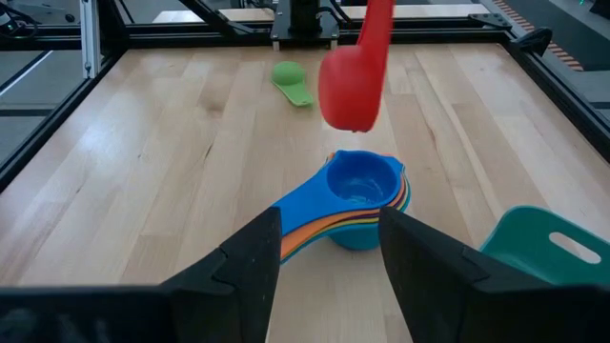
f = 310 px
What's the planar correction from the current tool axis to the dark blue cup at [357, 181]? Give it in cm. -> Right 4.0 cm, down 5.9 cm
